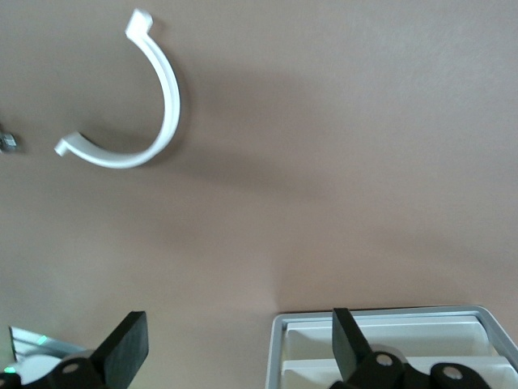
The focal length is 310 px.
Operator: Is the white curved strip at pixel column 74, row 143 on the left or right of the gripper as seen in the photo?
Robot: The answer is left.
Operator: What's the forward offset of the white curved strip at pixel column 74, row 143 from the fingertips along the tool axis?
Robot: Approximately 21.4 cm.
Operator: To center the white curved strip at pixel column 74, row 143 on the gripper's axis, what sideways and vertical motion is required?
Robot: Move the gripper 21.1 cm to the left and 10.8 cm up.
